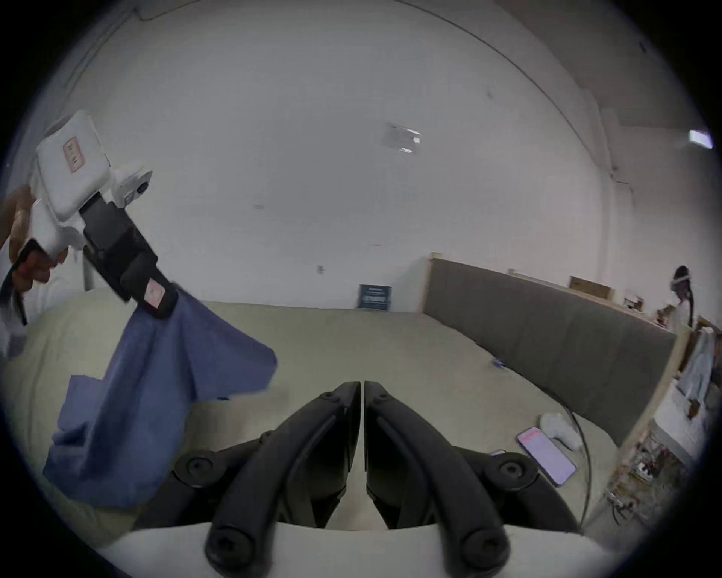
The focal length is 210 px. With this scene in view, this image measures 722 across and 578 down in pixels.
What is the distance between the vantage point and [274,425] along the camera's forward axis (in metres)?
0.32

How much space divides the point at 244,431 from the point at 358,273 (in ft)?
2.97

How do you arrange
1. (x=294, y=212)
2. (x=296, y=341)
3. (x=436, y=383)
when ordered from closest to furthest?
(x=436, y=383) → (x=296, y=341) → (x=294, y=212)

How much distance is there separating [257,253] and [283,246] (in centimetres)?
13.4

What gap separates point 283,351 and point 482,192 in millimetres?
1472

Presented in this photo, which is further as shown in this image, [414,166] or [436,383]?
[414,166]

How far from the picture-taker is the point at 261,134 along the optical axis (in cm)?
79.5

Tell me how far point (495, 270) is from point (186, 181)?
2009mm

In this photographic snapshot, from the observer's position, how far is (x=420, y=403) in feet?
1.40

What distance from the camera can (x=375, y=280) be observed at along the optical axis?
3.741 feet

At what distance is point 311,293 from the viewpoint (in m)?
1.06

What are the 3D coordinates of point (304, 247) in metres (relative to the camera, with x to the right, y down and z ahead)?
(-0.276, -0.205, 0.997)

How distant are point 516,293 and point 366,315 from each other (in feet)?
2.10

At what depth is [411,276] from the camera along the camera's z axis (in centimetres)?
119.5

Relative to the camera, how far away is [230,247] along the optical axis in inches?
35.15

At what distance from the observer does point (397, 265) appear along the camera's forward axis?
115.5 centimetres

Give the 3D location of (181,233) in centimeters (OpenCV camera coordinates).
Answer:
(-89.9, -27.9, 79.5)

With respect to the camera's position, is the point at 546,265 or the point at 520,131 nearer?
the point at 520,131

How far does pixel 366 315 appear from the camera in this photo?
3.230ft

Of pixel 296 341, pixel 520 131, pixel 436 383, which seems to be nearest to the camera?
pixel 436 383

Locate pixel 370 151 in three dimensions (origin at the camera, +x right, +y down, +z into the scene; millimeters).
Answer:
(49, -716, 967)

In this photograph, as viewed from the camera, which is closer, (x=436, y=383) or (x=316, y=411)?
(x=316, y=411)

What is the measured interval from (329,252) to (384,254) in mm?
287
